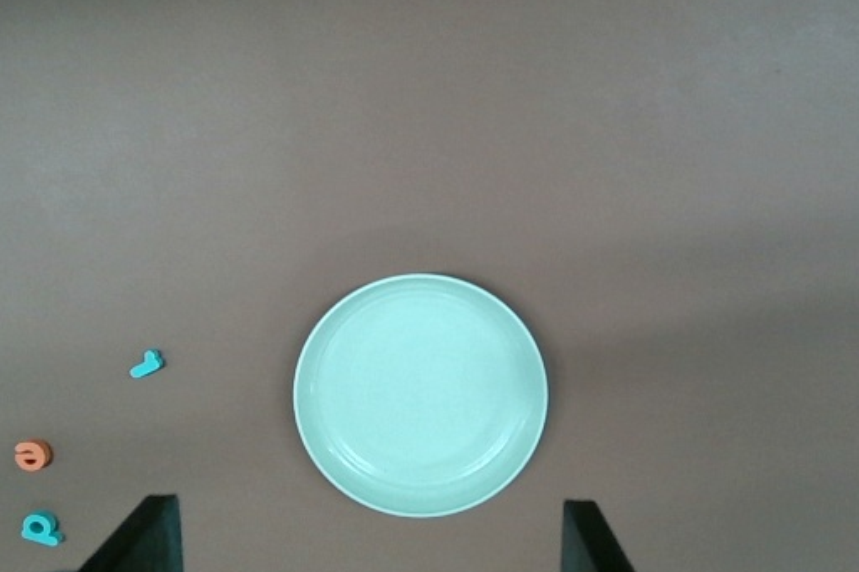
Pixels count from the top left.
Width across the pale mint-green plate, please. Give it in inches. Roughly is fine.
approximately 8 in
